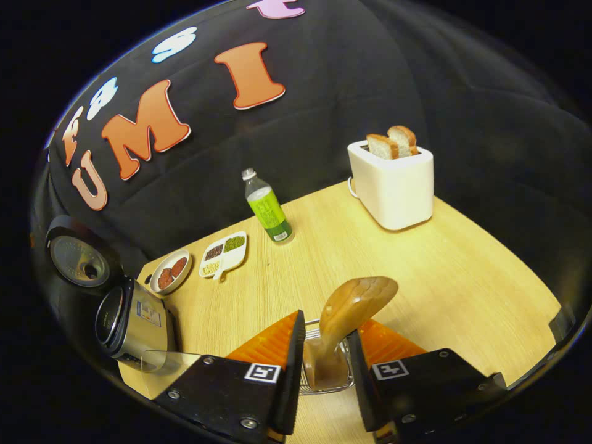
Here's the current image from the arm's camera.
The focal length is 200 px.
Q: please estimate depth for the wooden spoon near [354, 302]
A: 8.9 cm.
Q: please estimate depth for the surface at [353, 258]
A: 34.1 cm.
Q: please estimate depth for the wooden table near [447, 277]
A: 22.1 cm.
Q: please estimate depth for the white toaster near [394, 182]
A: 28.1 cm.
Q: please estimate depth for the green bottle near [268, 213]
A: 41.3 cm.
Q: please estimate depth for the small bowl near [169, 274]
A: 51.4 cm.
